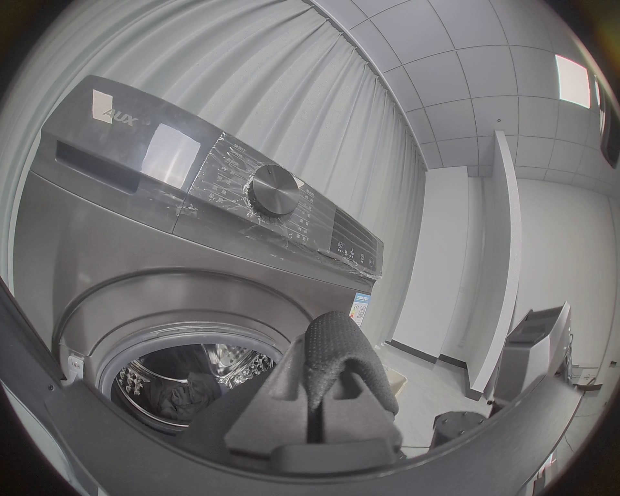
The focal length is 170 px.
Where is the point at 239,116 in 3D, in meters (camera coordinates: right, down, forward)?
(-0.327, -0.603, 0.615)

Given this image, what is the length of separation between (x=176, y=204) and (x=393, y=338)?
2.75m

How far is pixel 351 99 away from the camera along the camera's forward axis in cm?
108.4

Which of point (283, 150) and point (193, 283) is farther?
point (283, 150)

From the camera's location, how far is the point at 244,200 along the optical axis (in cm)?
16.4

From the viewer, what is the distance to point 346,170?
1.08 metres

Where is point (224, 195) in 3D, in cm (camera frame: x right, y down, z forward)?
(-8.4, -5.1, 15.0)

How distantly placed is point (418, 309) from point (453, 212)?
60.63 inches

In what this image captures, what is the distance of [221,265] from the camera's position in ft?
0.53

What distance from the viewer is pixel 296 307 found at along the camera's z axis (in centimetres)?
23.7

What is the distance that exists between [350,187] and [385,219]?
23.60 inches

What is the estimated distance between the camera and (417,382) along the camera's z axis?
3.965 feet

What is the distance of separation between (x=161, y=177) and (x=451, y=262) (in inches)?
108.95

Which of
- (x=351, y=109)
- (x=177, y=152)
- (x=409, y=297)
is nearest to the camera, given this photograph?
(x=177, y=152)

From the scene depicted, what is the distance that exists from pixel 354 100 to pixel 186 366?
1.91 m

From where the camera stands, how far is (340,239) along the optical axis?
0.869ft

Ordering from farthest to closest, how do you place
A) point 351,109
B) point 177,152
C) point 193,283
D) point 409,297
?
point 409,297 → point 351,109 → point 193,283 → point 177,152

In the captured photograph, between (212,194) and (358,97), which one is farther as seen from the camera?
(358,97)

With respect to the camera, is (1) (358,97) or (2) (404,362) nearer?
(1) (358,97)

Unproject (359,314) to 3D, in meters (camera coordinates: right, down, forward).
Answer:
(0.106, 0.143, 0.339)

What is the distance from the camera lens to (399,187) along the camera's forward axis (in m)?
1.70

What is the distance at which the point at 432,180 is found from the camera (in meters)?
2.38

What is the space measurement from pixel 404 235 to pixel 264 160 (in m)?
2.10
